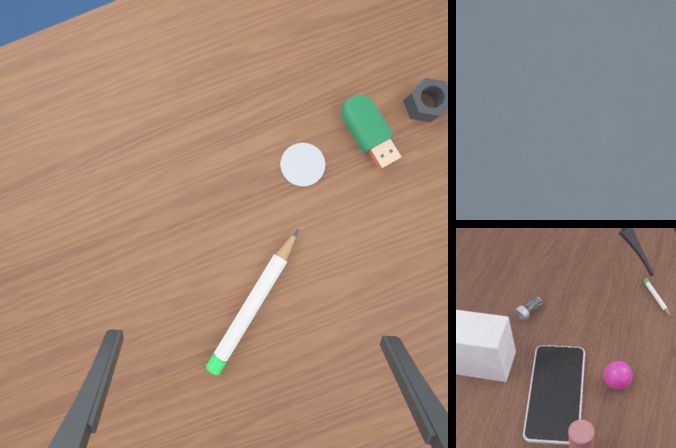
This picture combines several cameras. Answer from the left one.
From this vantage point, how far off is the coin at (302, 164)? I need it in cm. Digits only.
20.9
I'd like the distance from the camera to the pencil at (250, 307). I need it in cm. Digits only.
19.8
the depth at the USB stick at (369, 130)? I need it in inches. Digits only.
8.0
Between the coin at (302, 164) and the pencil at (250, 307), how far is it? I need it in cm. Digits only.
8.4
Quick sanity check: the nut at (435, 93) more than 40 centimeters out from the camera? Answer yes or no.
No.
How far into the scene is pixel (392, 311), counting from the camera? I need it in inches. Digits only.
8.1
